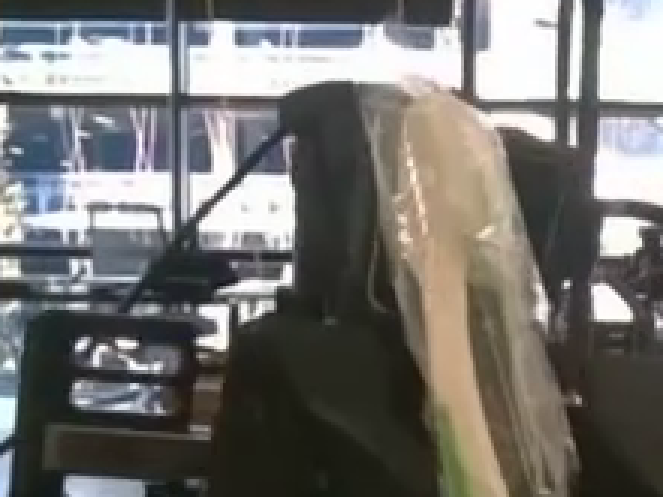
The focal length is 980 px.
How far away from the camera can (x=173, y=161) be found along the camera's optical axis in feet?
14.847

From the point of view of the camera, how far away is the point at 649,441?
176mm

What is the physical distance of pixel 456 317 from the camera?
0.127 m

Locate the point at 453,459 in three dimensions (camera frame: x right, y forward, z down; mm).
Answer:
(15, 119, 26)

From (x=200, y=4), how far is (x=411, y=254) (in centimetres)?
461.8

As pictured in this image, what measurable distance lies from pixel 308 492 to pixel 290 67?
4.435m

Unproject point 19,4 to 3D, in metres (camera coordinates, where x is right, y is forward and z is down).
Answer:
(-1.354, 4.680, -1.065)

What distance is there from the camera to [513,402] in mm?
121

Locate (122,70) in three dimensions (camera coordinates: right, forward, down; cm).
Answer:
(-90.4, 460.1, -77.4)

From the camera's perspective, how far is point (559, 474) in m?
0.117

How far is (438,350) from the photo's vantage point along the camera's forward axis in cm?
12.5

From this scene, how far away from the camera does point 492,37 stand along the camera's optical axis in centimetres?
441.5

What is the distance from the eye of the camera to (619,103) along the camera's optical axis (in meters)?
4.501

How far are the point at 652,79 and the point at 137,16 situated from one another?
233.6 cm

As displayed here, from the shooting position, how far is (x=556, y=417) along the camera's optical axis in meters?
0.121
